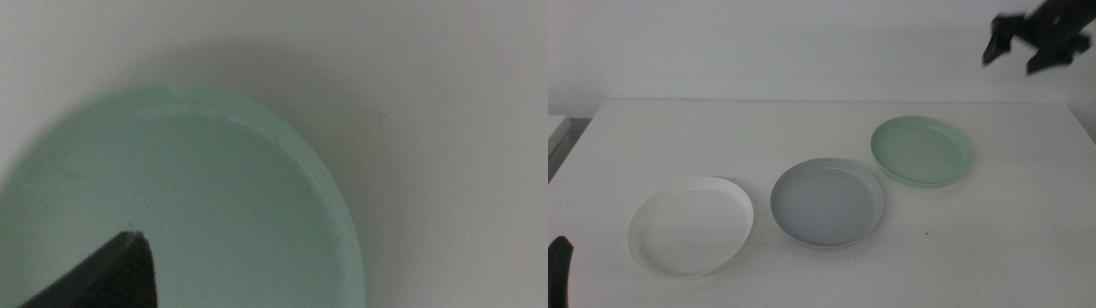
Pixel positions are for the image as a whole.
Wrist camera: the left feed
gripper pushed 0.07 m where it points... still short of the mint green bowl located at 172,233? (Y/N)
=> Y
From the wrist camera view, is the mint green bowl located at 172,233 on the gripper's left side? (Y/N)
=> Y
